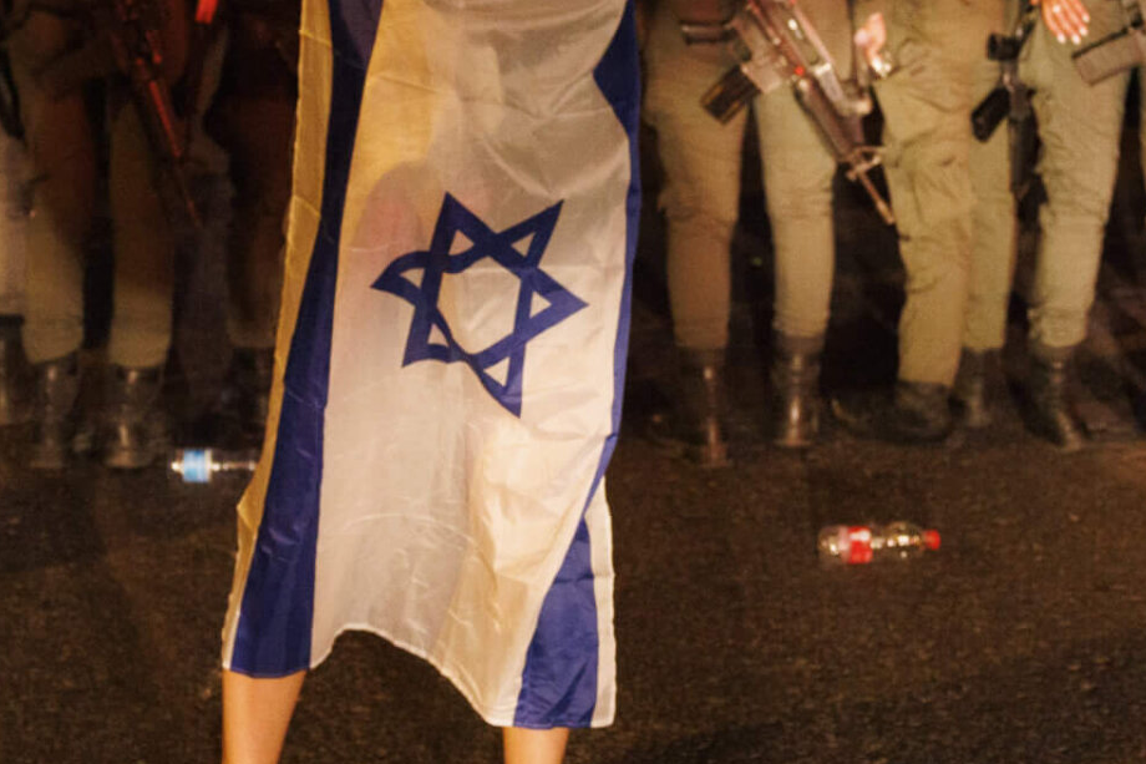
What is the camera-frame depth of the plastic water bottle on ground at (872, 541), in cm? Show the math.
Edge pixels: (817, 546), (941, 540)
Actual size across the view ≈ 28.2 cm
Size in pixels = √((941 - 817)² + (546 - 540)²) = 124 px
Focal length ≈ 2200 px
Distance from the camera = focal length · actual size / size in pixels = 2200 · 28.2 / 124 = 500.3 cm
